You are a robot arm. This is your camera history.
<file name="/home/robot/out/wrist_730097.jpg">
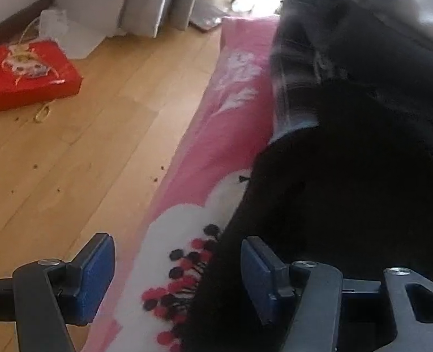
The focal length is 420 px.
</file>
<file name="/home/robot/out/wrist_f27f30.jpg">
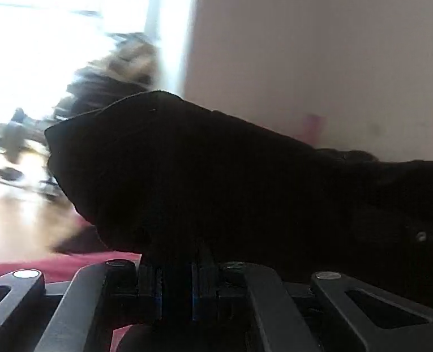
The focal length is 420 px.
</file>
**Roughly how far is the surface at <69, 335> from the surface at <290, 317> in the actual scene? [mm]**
Just about 41mm.

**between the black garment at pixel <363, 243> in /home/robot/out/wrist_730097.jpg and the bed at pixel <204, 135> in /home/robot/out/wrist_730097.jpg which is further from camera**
That's the bed.

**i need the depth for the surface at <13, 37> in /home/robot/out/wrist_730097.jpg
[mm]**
1079mm from the camera.

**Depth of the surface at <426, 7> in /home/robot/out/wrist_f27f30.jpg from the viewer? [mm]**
1543mm from the camera.

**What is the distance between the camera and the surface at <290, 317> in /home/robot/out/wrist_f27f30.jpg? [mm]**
It's about 78mm away.

